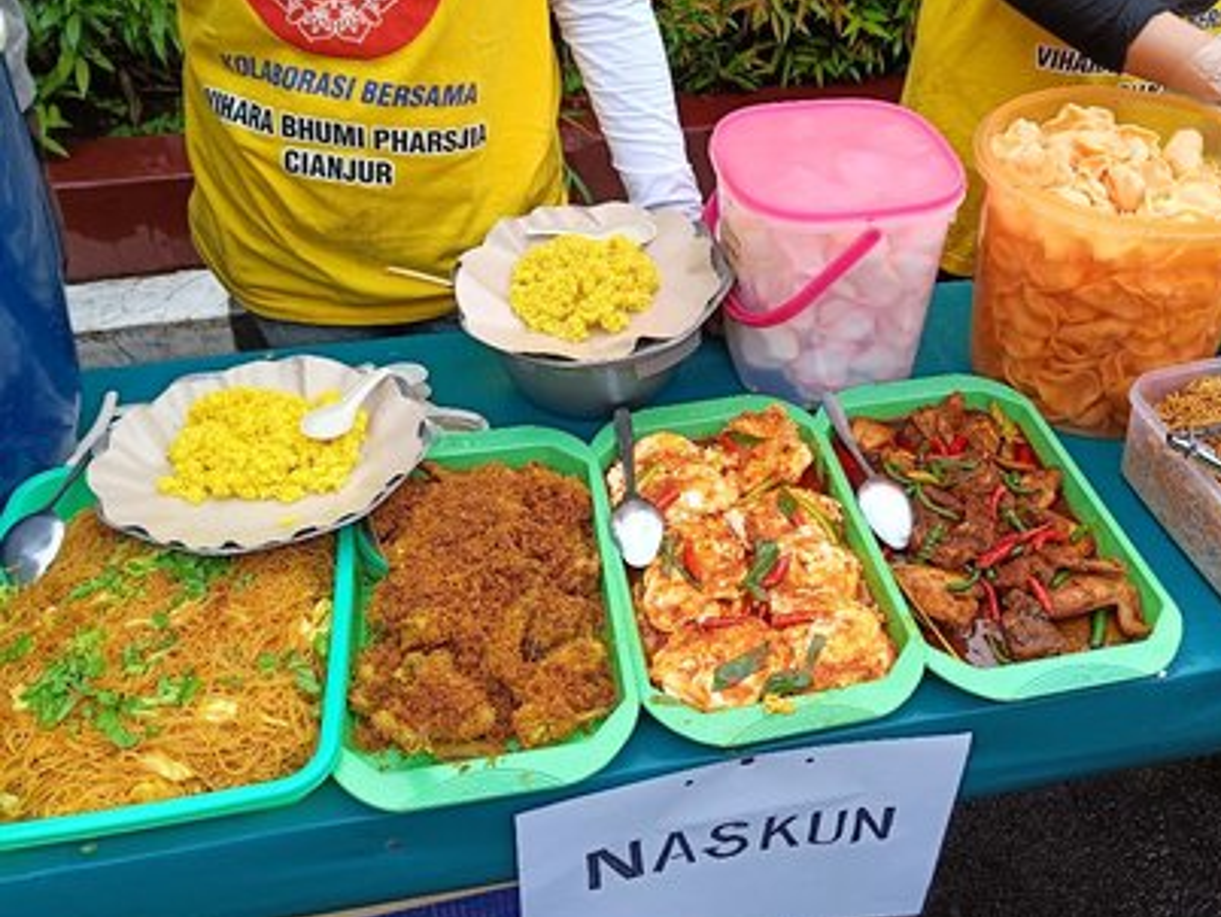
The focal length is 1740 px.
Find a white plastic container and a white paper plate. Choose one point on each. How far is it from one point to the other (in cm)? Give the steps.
White plastic container: pixel (830, 241), depth ≈ 140.0 cm
White paper plate: pixel (250, 517), depth ≈ 131.2 cm
Offset in the image plane ≈ 49.2 cm
Depth offset = 140.0 - 131.2 = 8.8 cm
Total distance = √(offset in the image plane² + depth offset²) = √(49.2² + 8.8²) = 50.0 cm
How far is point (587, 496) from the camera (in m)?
1.40
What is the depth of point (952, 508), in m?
1.41
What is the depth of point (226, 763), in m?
1.19
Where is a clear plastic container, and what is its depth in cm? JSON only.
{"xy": [1110, 265], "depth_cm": 141.5}
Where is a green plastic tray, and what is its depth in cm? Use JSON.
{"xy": [539, 760], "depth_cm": 119.8}
